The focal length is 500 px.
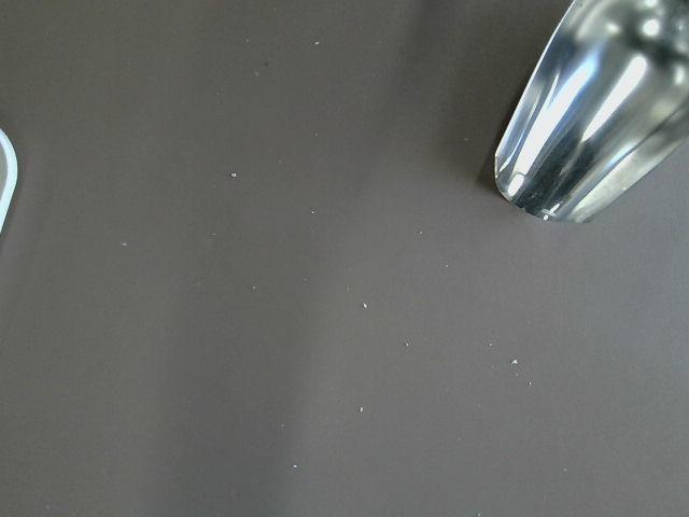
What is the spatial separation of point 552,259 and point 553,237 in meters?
0.01

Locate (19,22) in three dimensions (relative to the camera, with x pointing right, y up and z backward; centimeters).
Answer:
(-20.5, 14.8, -31.1)

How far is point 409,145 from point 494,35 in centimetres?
8.2

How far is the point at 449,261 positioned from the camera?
313 millimetres

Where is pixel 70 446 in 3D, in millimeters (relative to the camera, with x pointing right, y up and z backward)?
(-187, -129, -338)

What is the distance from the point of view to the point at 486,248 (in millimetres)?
312

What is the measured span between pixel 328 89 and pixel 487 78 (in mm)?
96

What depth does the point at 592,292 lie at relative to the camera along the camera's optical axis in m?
0.31

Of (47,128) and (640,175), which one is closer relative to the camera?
(640,175)

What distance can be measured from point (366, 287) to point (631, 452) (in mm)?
202

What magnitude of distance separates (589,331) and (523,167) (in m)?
0.11

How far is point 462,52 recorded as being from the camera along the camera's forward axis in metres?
0.30

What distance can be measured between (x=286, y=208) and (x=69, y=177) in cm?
14.2

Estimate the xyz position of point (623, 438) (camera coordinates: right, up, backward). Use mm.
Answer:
(179, -117, -319)

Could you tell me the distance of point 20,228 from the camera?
0.32m

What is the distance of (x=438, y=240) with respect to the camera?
0.31 meters

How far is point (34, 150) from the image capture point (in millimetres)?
319

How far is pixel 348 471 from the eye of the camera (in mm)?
330

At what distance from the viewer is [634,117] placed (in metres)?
0.28

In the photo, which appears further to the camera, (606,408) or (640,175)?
(606,408)

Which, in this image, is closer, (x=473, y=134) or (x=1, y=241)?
(x=473, y=134)
